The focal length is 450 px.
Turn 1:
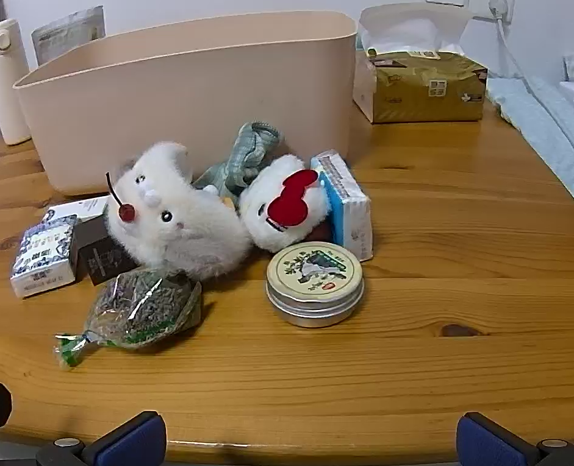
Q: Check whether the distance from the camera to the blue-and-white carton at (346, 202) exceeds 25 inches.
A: no
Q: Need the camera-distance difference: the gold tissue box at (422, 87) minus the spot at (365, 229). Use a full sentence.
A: Relative to the camera, the gold tissue box at (422, 87) is deeper than the spot at (365, 229) by 7.1 inches.
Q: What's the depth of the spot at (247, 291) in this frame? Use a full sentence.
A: The range from the camera to the spot at (247, 291) is 10.7 inches.
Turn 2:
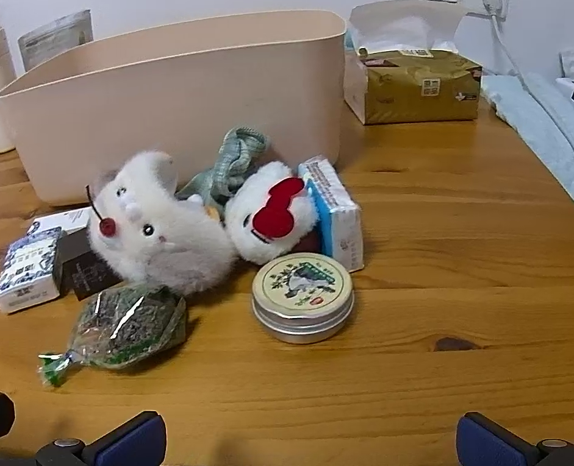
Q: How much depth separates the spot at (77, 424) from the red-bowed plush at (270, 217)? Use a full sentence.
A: The distance from the camera to the red-bowed plush at (270, 217) minus the distance to the spot at (77, 424) comes out to 1.8 inches.
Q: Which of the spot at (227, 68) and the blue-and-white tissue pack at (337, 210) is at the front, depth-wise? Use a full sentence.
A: Comparing the spot at (227, 68) with the blue-and-white tissue pack at (337, 210), the nearer to the camera is the blue-and-white tissue pack at (337, 210).
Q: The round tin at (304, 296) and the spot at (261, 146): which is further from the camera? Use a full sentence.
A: From the camera's viewpoint, the farther of the round tin at (304, 296) and the spot at (261, 146) is the spot at (261, 146).
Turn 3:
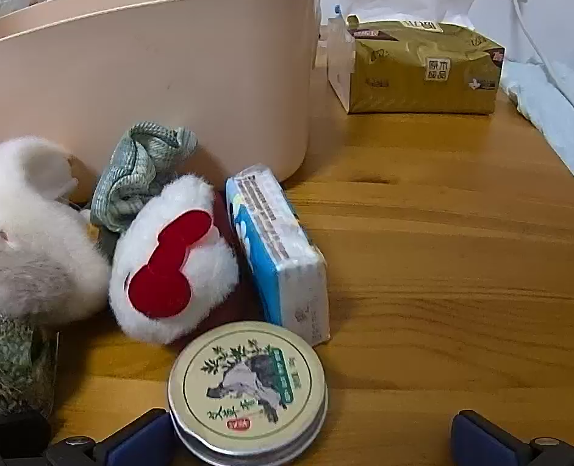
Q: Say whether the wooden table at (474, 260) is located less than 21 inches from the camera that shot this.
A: yes
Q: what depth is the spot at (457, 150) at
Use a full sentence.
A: Seen from the camera, the spot at (457, 150) lies at a depth of 12.3 inches.
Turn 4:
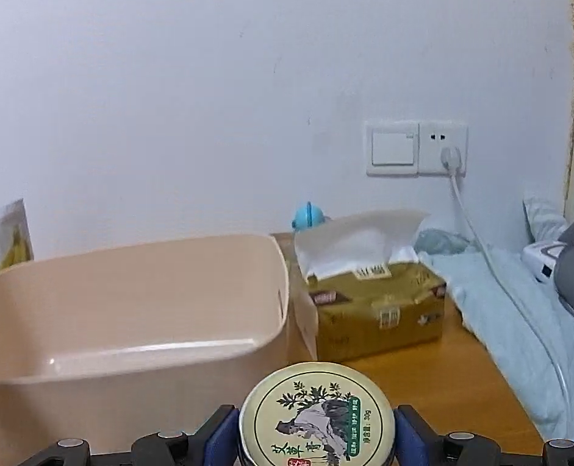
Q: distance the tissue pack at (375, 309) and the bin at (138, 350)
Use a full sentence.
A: A string stretched from the tissue pack at (375, 309) to the bin at (138, 350) would measure 9.8 inches.
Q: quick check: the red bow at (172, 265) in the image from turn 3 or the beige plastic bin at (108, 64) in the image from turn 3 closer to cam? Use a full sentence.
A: Looking at the red bow at (172, 265) in the image from turn 3 and the beige plastic bin at (108, 64) in the image from turn 3, what sits nearer the lens is the red bow.
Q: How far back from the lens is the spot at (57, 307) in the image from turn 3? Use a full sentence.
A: The spot at (57, 307) in the image from turn 3 is at a depth of 6.4 inches.
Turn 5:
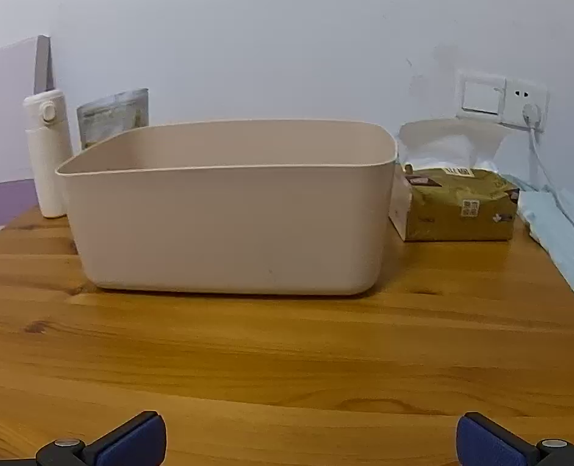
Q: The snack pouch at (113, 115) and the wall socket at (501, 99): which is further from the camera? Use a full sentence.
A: Checking the snack pouch at (113, 115) against the wall socket at (501, 99), the farther from the camera turns out to be the wall socket.
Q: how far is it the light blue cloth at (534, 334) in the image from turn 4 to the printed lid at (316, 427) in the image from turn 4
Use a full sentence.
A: The light blue cloth at (534, 334) in the image from turn 4 and the printed lid at (316, 427) in the image from turn 4 sit about 16.1 inches from each other.
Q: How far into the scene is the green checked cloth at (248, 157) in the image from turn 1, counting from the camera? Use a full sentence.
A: The camera is separated from the green checked cloth at (248, 157) in the image from turn 1 by 11.4 inches.
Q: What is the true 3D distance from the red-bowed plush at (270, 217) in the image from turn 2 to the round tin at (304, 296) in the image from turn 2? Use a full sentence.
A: A string stretched from the red-bowed plush at (270, 217) in the image from turn 2 to the round tin at (304, 296) in the image from turn 2 would measure 1.8 inches.
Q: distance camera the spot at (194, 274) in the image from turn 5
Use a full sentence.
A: The spot at (194, 274) in the image from turn 5 is at a depth of 14.7 inches.
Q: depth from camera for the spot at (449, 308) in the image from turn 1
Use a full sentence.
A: Relative to the camera, the spot at (449, 308) in the image from turn 1 sits at a depth of 9.7 inches.
